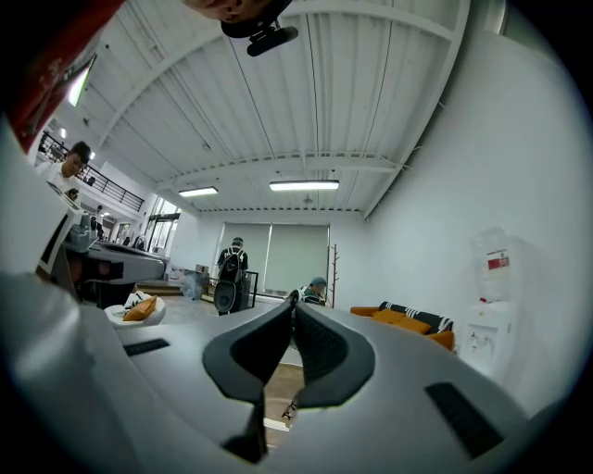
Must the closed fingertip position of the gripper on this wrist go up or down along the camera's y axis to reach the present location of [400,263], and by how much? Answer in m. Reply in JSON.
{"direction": "down", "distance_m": 0.396}

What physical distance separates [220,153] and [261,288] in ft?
11.044

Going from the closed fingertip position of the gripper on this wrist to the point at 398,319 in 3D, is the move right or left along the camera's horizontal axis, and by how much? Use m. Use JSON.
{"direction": "right", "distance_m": 1.342}

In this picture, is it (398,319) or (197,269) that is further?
(197,269)

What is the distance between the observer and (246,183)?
290.6 centimetres

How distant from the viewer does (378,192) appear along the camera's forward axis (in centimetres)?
254.6

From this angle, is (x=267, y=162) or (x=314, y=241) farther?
(x=314, y=241)

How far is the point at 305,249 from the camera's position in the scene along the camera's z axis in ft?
12.678

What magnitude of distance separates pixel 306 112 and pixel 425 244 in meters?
2.197

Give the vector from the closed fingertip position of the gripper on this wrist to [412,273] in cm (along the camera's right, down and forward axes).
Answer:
(160.6, 47.6, 147.1)

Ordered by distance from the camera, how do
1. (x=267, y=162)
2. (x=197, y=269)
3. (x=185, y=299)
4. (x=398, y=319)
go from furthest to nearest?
(x=197, y=269)
(x=185, y=299)
(x=267, y=162)
(x=398, y=319)

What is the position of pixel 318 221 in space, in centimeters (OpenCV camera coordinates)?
(59.2, -37.6, 382.4)

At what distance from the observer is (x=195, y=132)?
63.28 inches

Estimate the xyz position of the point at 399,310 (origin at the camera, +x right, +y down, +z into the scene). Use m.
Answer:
(1.499, 1.098, 1.628)

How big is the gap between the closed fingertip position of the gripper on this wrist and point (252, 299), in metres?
3.802

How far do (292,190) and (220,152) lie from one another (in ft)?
5.398

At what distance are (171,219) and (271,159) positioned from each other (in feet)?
18.387

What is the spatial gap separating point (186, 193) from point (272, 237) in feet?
8.316

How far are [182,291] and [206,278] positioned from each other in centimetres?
85.5

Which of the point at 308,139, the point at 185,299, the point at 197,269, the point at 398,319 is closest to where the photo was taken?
the point at 398,319

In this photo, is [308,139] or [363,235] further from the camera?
[363,235]

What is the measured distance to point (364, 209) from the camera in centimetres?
346.4

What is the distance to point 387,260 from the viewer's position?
2364 millimetres

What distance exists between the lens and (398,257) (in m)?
1.986

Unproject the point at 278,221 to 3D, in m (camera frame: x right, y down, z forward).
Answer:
(-0.531, -0.394, 4.010)

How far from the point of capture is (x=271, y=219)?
4.052 m

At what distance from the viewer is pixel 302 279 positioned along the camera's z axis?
3669 mm
